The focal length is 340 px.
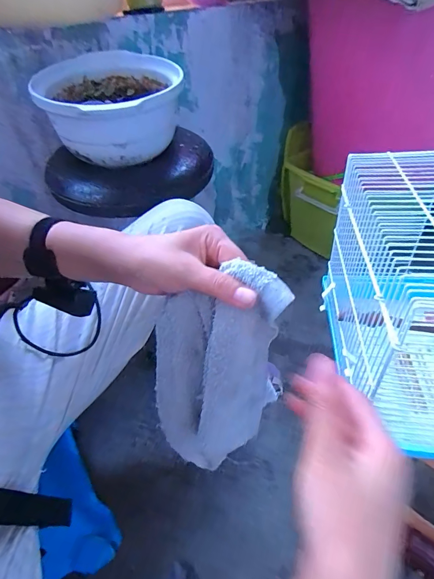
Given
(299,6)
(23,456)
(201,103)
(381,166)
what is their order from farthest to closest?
(201,103) > (299,6) > (381,166) > (23,456)

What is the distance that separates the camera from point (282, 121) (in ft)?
3.455

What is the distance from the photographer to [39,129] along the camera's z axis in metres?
0.780

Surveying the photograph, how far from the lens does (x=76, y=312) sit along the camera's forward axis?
1.272ft

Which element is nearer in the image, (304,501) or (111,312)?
(304,501)

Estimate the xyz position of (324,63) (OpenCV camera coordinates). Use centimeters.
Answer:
(32.0, -67.2, 101.5)

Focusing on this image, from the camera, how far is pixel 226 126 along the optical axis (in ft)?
3.456

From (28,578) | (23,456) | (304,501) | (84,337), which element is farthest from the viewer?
(84,337)

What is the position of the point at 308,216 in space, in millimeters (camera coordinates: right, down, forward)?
(296, -238, 1106)

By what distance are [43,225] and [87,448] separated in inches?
23.29

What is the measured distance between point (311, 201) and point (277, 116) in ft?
0.910

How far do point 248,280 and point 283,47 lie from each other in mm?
951

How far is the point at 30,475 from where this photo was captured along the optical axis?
40.9 centimetres

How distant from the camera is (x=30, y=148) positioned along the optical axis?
790 millimetres

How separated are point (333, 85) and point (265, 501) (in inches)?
45.30

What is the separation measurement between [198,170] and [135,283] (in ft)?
1.326

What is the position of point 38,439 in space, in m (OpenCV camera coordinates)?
(-0.225, 0.188, 0.429)

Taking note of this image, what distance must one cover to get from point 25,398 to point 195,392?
0.697ft

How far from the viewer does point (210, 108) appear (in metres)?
1.025

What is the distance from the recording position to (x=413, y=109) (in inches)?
38.68

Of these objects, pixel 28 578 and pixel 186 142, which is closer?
pixel 28 578

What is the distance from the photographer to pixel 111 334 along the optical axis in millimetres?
515

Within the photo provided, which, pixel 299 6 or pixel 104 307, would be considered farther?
pixel 299 6
